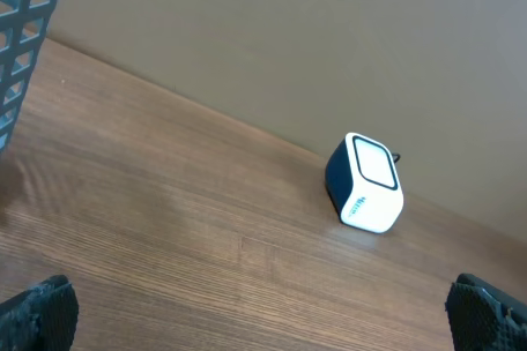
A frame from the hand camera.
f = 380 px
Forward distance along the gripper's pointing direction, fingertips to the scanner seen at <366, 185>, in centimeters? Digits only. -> 36.0
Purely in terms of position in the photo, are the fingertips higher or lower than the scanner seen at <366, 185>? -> Lower
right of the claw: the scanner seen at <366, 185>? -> Yes
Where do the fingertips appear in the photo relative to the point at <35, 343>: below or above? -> Above
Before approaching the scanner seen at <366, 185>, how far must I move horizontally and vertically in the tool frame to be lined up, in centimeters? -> 13.4 right and 17.3 down
